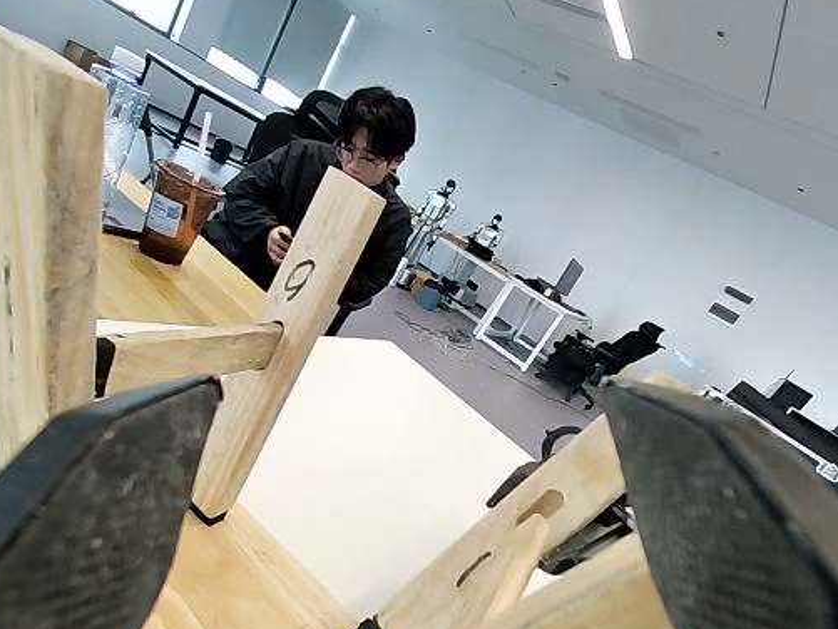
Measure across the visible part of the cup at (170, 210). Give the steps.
Physical size ≈ 12.7 cm
Edge pixels: (144, 254), (192, 173)
Size in the image = √((192 - 144)² + (254 - 173)²) = 94 px
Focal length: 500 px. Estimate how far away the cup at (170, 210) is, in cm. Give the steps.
Depth = focal length · physical size / size in the image = 500 · 12.7 / 94 = 67.6 cm
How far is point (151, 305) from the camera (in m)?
0.577
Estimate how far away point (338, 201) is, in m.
0.255
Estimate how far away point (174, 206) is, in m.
0.672
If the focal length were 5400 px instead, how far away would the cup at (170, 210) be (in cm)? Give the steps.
Depth = focal length · physical size / size in the image = 5400 · 12.7 / 94 = 729.6 cm
